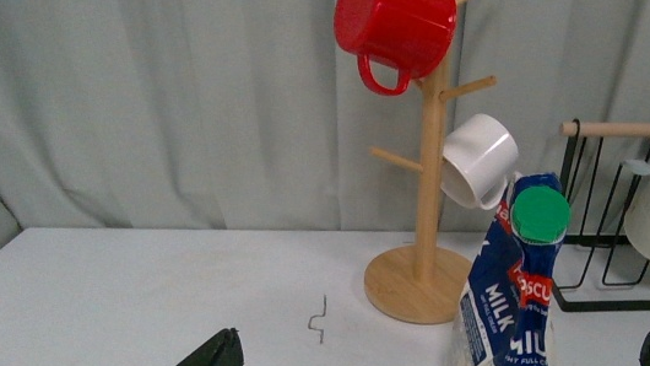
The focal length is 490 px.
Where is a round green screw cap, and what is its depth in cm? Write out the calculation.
Pixel: (541, 210)
Edge pixels: (512, 214), (569, 214)
Span in pixels = 569 - 512 = 57 px
Real span ≈ 3.0 cm
Distance from the camera = focal length * real span / span in pixels = 490 * 3.0 / 57 = 25.8 cm
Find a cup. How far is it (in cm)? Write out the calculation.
Pixel: (394, 17)
Edge pixels: (335, 12), (446, 50)
Span in pixels = sqrt((446 - 335)^2 + (50 - 12)^2) = 117 px
Real span ≈ 9.0 cm
Distance from the camera = focal length * real span / span in pixels = 490 * 9.0 / 117 = 37.7 cm
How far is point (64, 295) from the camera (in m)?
0.512
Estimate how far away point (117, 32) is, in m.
0.460
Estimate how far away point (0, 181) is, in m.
0.572
